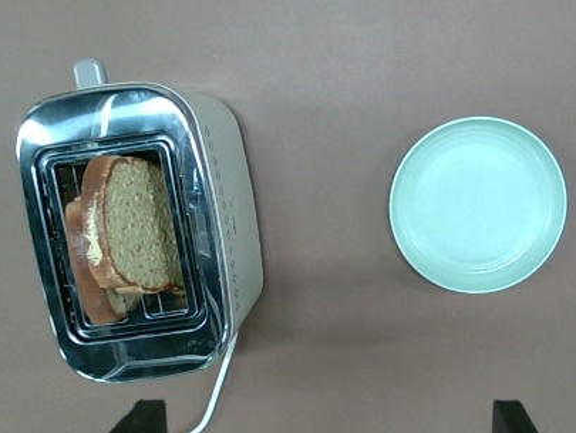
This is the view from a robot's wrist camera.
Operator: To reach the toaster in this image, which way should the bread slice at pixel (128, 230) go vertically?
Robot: Down
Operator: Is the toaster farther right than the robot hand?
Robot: No
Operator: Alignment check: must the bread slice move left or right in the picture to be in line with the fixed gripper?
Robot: Right
